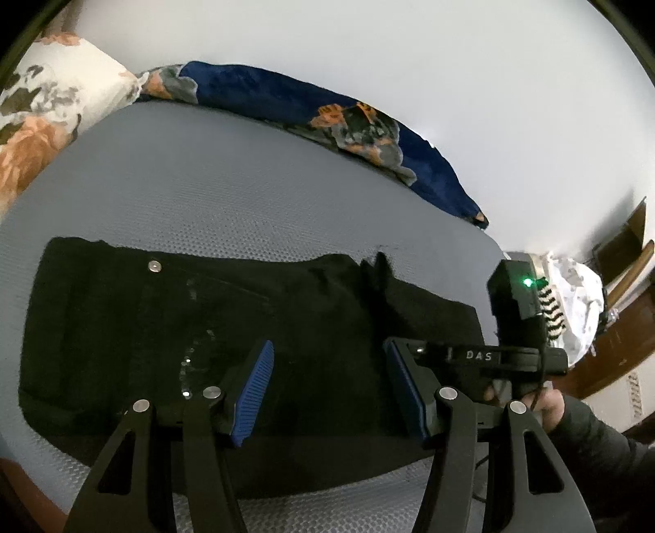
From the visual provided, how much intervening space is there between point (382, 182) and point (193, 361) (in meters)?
0.514

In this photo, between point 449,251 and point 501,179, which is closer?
point 449,251

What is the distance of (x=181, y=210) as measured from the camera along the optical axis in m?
0.247

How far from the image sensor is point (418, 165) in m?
0.538

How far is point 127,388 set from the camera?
0.409ft

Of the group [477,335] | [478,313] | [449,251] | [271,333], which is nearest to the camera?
[271,333]

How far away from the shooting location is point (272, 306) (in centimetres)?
22.9

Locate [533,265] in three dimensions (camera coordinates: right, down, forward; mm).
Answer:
(938, -53, 881)

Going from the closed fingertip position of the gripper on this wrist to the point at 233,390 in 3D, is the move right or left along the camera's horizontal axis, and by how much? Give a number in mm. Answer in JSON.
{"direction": "left", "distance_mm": 33}

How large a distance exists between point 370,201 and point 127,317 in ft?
1.369

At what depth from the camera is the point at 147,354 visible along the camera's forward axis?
0.485ft

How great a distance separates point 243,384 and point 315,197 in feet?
1.097

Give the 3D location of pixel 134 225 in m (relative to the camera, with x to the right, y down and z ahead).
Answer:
(-0.208, -0.055, 0.205)

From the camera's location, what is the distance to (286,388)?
193mm

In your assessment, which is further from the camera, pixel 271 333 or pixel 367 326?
pixel 367 326

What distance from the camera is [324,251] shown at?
31.7 cm

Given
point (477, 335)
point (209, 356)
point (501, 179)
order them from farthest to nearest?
point (501, 179) > point (477, 335) > point (209, 356)

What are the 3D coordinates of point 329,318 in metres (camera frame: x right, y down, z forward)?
(0.000, 0.041, 0.254)

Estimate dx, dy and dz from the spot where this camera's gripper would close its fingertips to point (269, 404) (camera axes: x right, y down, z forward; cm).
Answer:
(-4.7, 6.5, 4.8)

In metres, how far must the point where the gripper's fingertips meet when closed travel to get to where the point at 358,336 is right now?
0.135

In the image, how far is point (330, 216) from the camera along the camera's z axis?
1.194 ft

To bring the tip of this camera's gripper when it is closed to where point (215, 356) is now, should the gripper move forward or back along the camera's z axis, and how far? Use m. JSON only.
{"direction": "forward", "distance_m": 0.048}

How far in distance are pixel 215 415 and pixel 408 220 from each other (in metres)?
0.486

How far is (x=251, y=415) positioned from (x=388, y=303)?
225mm

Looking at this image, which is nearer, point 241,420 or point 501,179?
point 241,420

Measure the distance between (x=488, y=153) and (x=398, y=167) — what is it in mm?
353

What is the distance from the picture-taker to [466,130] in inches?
21.34
